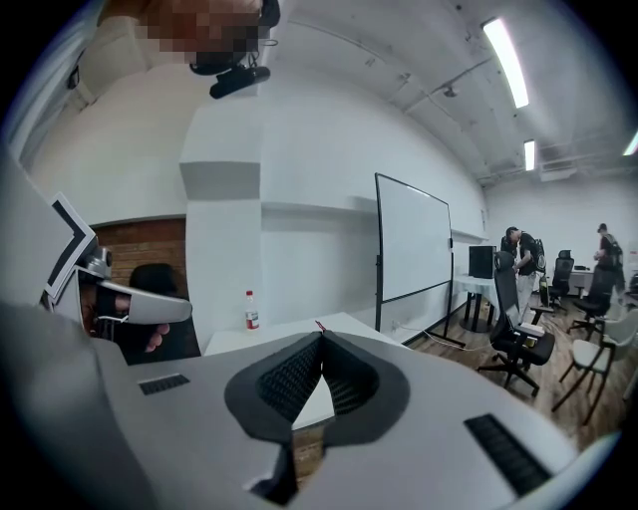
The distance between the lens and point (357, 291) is 122.3 cm.
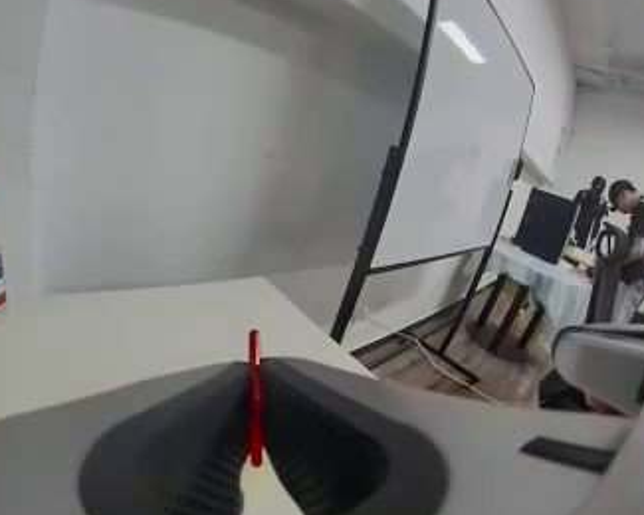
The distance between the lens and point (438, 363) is 187.6 cm.
